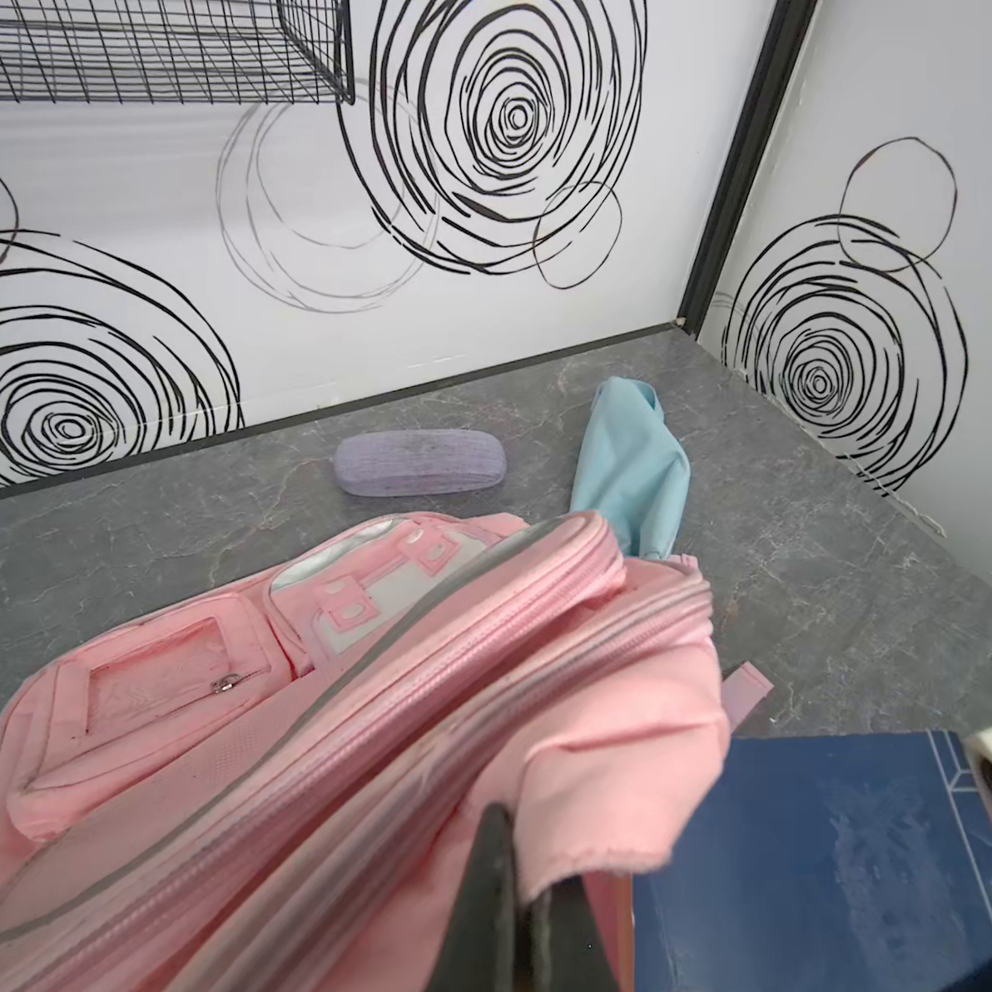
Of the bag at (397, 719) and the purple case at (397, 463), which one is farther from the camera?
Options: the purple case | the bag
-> the purple case
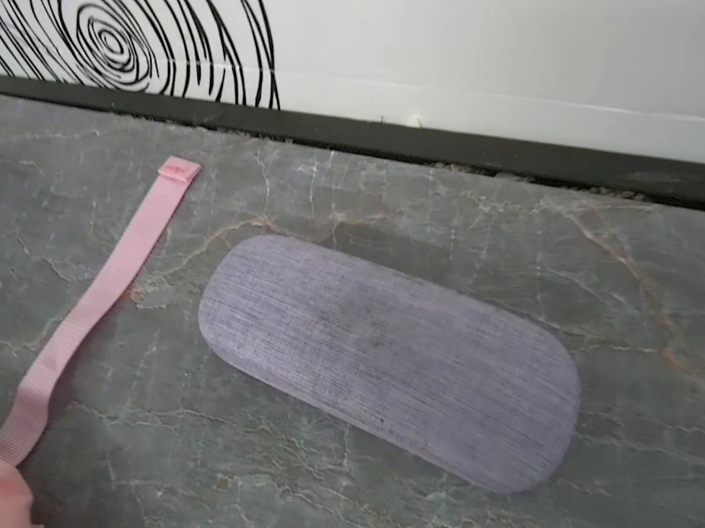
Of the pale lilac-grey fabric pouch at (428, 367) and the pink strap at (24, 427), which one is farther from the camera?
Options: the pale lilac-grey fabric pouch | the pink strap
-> the pink strap
